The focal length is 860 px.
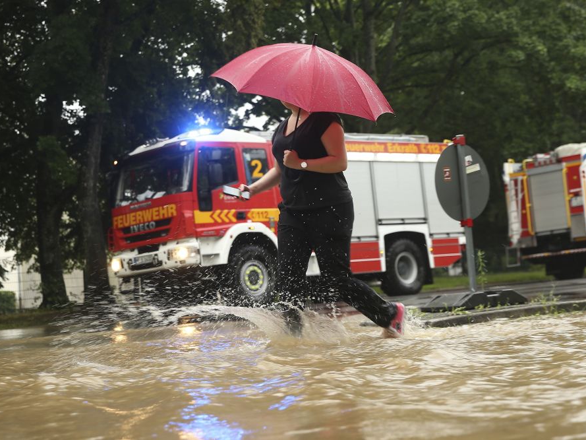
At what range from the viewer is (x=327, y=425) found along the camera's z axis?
9.96 ft

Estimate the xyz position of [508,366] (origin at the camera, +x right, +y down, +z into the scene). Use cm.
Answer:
(107, 72, 424)

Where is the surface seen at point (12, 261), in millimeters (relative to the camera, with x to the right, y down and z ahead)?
(-7762, 1151, 23857)

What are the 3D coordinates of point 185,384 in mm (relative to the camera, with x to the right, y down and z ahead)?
(-514, 788, 4111)

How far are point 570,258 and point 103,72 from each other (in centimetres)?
1208

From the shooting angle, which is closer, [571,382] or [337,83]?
[571,382]

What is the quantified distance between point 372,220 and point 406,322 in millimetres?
9950

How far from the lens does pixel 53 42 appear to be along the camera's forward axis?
643 inches

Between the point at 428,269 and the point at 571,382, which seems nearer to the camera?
the point at 571,382

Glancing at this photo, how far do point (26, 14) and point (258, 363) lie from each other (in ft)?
50.4

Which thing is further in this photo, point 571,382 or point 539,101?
point 539,101

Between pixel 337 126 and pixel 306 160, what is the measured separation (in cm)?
34

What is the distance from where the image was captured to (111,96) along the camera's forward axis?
19.4m

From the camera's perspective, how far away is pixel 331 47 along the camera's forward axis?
22897 mm

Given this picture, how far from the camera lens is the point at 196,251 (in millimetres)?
12889

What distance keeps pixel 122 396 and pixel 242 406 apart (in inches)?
26.2

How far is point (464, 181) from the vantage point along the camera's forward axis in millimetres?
8492

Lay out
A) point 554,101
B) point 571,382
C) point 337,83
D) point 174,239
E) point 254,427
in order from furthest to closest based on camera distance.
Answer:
1. point 554,101
2. point 174,239
3. point 337,83
4. point 571,382
5. point 254,427

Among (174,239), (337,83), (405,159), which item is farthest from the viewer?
(405,159)

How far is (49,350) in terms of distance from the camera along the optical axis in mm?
6694

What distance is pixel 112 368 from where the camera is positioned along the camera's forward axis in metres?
4.84

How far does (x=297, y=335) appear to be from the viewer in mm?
5812

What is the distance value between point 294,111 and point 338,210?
28.8 inches
